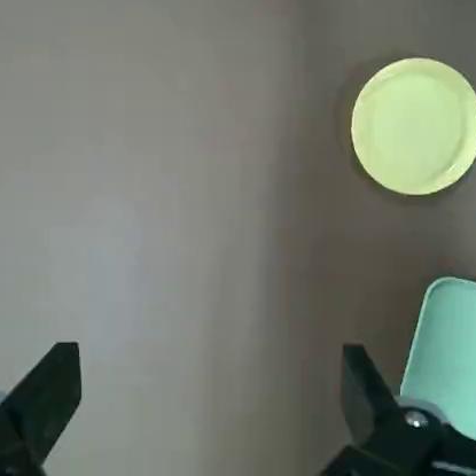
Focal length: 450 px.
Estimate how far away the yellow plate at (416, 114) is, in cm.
62.0
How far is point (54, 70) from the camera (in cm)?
60.1
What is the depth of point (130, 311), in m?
0.62
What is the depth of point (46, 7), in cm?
59.6
